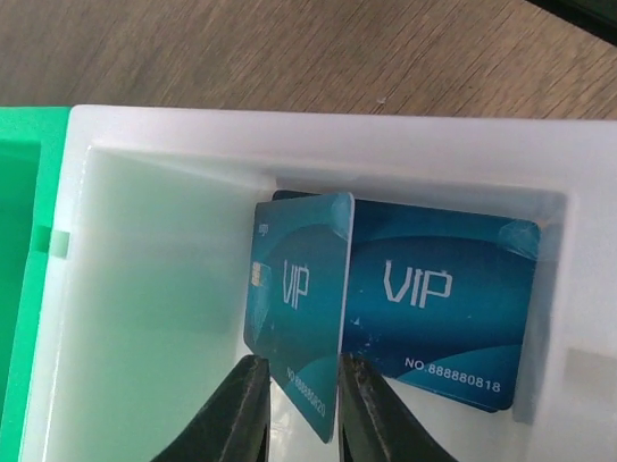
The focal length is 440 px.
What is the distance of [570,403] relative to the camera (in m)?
0.06

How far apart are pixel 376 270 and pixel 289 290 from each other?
36mm

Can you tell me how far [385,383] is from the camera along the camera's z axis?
3.13 inches

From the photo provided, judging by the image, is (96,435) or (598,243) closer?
(598,243)

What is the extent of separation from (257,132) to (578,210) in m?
0.06

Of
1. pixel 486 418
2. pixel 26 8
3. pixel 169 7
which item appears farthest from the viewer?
pixel 26 8

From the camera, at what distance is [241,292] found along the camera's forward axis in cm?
16.8

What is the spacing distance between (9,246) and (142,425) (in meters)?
0.13

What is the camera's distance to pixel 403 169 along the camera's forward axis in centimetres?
7.5

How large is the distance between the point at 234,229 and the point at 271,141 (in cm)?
7.6

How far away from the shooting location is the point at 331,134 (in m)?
0.08

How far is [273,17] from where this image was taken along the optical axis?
0.583 ft

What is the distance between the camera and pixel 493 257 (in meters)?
0.13

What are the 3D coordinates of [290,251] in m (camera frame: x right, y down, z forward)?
(-0.005, 0.005, 0.120)

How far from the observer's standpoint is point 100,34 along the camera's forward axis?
22.4 cm

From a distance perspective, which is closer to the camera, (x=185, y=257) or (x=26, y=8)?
(x=185, y=257)

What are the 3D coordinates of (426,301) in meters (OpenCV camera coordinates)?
(0.036, 0.021, 0.135)
